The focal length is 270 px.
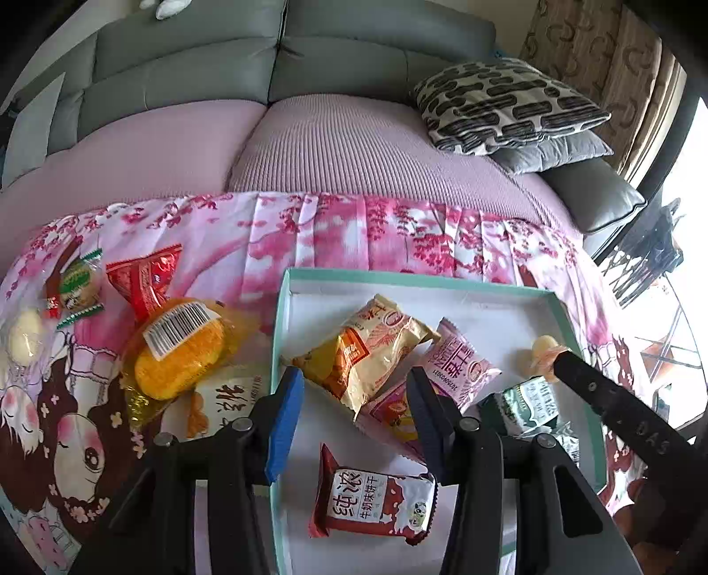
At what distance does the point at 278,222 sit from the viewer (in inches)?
10.68

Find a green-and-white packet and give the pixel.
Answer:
(79, 283)

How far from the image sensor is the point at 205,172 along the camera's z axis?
0.355 m

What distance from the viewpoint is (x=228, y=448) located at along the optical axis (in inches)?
2.49

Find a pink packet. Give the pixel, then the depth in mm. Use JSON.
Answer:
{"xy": [460, 367], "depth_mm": 169}

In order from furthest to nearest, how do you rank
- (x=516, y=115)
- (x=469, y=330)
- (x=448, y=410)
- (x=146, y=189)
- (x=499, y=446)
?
(x=516, y=115)
(x=146, y=189)
(x=469, y=330)
(x=448, y=410)
(x=499, y=446)

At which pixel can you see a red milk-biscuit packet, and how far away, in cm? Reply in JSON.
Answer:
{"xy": [371, 500], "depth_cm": 12.6}

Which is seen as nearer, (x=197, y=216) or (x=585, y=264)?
(x=197, y=216)

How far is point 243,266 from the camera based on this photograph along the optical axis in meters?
0.230

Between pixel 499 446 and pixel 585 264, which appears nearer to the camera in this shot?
pixel 499 446

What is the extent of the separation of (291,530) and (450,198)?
0.428 m

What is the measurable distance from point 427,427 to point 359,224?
0.767 ft

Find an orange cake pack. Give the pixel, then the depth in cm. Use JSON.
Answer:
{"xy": [181, 354], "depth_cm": 14.2}

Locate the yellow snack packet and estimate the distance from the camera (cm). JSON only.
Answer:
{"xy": [371, 345], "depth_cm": 16.7}

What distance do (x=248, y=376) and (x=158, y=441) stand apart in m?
0.104

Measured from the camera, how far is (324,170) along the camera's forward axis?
1.156 feet

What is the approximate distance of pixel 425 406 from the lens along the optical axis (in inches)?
3.50

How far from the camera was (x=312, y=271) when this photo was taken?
206 mm

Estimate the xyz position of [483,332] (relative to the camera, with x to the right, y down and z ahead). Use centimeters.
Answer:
(12.3, 2.7, 23.5)

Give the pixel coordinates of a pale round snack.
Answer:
(24, 340)

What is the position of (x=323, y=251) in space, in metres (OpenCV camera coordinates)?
(-0.028, -0.050, 0.253)

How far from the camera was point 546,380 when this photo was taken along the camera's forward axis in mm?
204

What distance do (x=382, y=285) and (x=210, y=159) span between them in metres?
0.389
